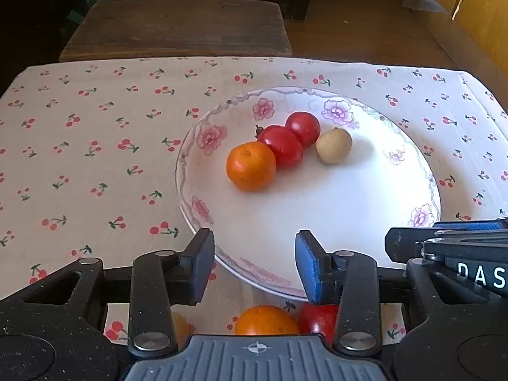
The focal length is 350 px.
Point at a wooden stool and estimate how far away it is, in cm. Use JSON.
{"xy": [174, 28], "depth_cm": 40.7}
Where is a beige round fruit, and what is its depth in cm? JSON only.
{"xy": [334, 146], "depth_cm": 26.3}
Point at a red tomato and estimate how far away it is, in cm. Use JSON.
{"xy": [318, 318], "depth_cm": 17.4}
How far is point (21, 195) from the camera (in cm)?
22.5
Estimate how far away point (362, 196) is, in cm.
25.6
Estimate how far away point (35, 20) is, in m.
0.440
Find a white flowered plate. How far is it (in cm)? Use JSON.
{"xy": [328, 206], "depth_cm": 24.9}
